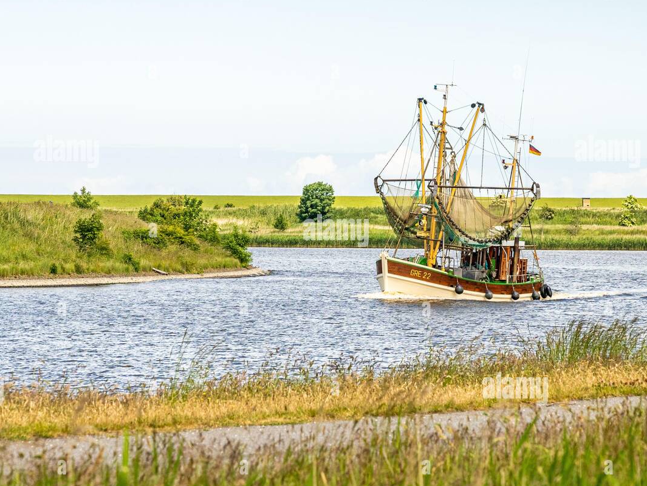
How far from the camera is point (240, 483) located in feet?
28.2

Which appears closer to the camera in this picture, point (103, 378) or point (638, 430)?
point (638, 430)

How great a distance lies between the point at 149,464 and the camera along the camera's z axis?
10406 millimetres

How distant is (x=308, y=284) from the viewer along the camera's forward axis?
71.4 metres

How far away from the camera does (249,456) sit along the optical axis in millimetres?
10889

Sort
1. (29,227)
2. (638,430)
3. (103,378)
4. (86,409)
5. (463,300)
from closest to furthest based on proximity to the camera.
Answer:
(638,430), (86,409), (103,378), (463,300), (29,227)

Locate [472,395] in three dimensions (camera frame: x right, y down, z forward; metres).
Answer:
(2.96, 3.02, 17.38)

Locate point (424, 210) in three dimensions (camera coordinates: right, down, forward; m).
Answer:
(7.15, -2.32, 62.43)

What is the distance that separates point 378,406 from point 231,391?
242 inches

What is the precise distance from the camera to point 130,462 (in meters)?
10.8

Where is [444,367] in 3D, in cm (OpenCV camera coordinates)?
(295, 302, 2138)

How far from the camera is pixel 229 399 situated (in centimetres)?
1763

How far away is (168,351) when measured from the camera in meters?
33.9

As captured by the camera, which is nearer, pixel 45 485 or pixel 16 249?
pixel 45 485

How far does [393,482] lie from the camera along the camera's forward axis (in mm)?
8217

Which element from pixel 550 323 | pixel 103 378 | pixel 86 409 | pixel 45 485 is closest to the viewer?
pixel 45 485

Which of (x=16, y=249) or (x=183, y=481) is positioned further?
(x=16, y=249)

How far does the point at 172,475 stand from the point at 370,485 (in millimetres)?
1876

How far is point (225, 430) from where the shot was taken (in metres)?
14.1

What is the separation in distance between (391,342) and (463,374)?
16.4m

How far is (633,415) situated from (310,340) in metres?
26.4

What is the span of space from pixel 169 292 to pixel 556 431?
174 feet

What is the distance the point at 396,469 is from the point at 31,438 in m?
6.93
